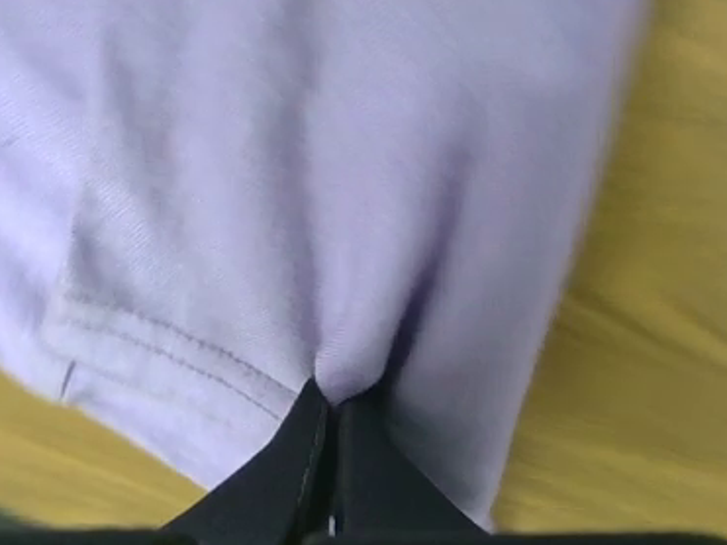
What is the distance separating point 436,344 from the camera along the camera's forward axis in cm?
13.1

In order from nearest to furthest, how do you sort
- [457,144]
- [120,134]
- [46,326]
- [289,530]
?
[289,530], [457,144], [120,134], [46,326]

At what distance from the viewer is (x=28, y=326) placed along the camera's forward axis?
0.18 m

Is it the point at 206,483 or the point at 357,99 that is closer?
the point at 357,99

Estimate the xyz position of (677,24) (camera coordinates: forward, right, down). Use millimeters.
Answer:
(85, 34, -27)

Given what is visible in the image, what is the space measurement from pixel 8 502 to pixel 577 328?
0.23 meters

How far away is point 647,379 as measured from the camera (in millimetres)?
122

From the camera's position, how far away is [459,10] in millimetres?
101

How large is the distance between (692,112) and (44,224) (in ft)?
0.41

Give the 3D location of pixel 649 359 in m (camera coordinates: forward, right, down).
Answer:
(0.119, 0.044, 0.014)

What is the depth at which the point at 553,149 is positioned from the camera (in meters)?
0.10

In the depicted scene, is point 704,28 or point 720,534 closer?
point 704,28

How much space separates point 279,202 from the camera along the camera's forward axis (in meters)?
0.13

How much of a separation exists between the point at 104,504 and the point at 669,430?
0.18 metres

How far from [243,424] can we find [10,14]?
0.09 metres

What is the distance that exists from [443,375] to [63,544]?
4.10 inches

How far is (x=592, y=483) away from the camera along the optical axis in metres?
0.14

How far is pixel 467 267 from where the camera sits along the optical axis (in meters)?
0.12

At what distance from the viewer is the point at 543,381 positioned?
131 millimetres

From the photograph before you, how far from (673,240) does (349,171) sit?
4.9 cm

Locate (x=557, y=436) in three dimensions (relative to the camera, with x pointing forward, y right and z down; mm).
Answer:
(139, 35, 30)

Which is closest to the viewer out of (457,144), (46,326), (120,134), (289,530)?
(289,530)

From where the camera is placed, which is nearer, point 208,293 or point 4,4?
point 4,4
